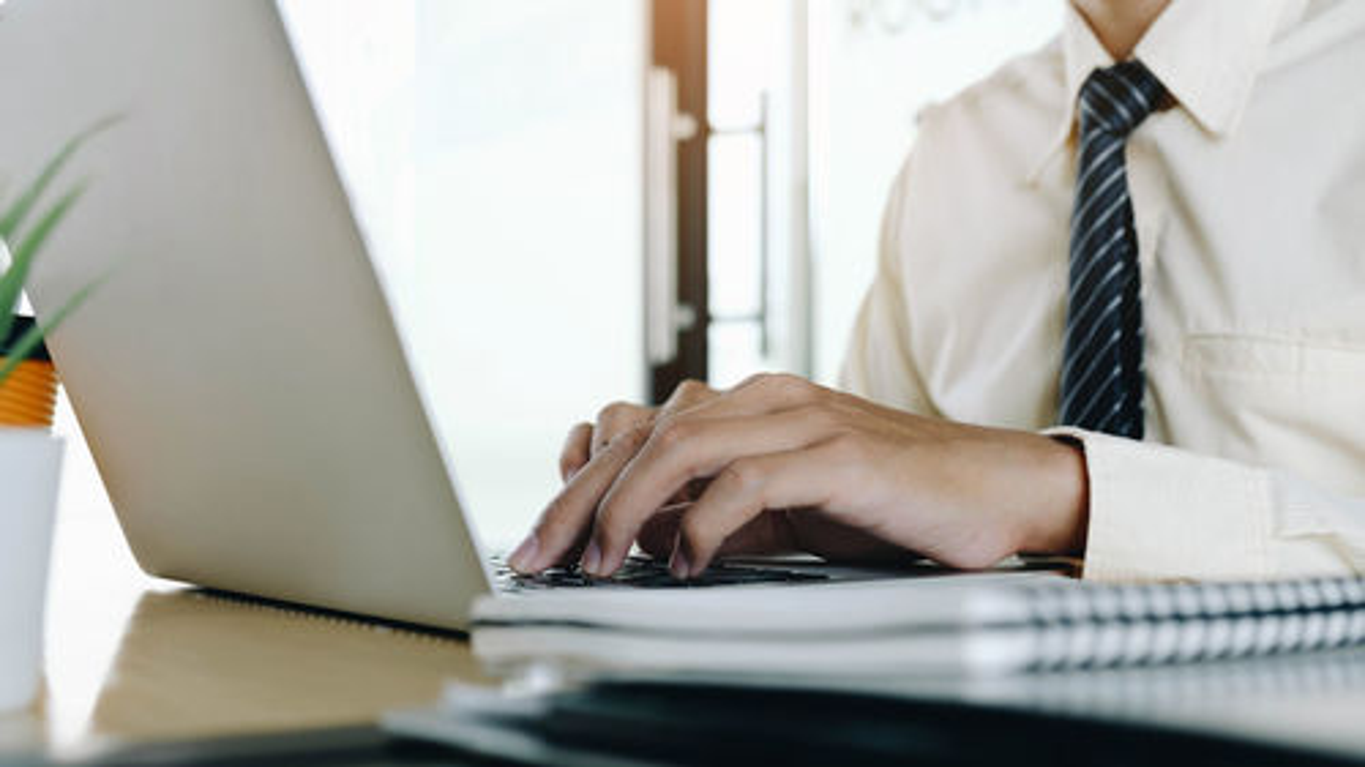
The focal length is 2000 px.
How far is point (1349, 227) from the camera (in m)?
1.221
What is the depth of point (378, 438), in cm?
76.5
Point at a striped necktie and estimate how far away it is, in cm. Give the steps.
Pixel: (1107, 260)
Edge pixels: (1098, 429), (1115, 66)
Apparent size = sqrt((1115 - 1098)^2 + (429 - 66)^2) = 363 px
True size ≈ 22.0 cm
Depth = focal length * true size / apparent size = 2000 * 22.0 / 363 = 121.2 cm
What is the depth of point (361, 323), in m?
0.748
